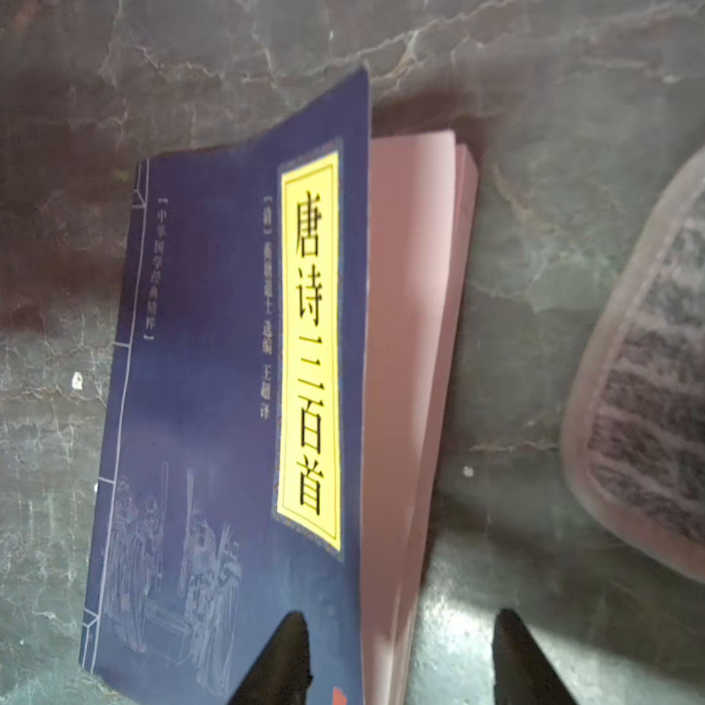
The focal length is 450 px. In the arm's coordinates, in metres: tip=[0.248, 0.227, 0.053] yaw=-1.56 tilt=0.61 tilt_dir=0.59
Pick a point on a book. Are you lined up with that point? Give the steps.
Book: at (298, 245)
Going straight down, the gripper lands at: (453, 574)
Error right in the image ~ -0.035 m
Error up in the image ~ 0.089 m
Image right, in the arm's axes = (cos(yaw), sin(yaw)) = (cos(-1.56), sin(-1.56)) = (0.011, -1.000)
Image up, in the arm's axes = (-sin(yaw), cos(yaw)) = (1.000, 0.011)
Move = error right * image right + error up * image up = -0.035 * (0.011, -1.000) + 0.089 * (1.000, 0.011) = (0.089, 0.036) m
New position = tip + move = (0.248, 0.227) + (0.089, 0.036) = (0.337, 0.263) m
Length of the move = sqrt(0.089**2 + 0.036**2) = 0.096 m
Lined up (within 0.02 m)? 0.096 >= 0.02, so no
